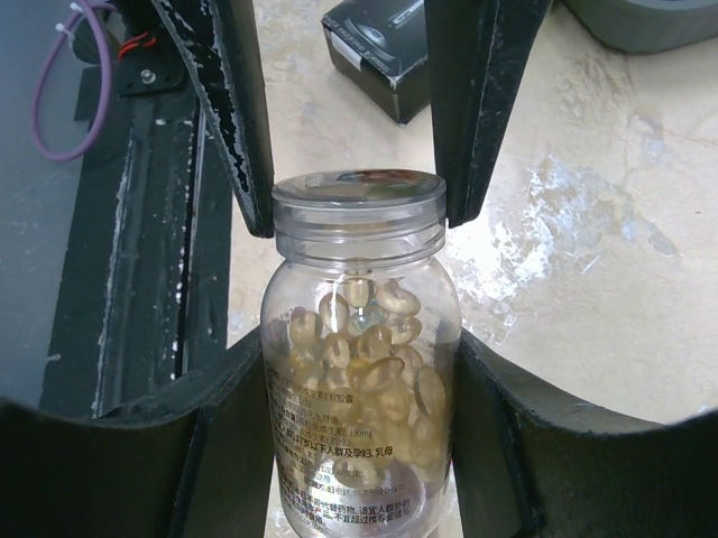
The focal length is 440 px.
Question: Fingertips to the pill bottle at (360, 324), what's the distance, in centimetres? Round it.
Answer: 6 cm

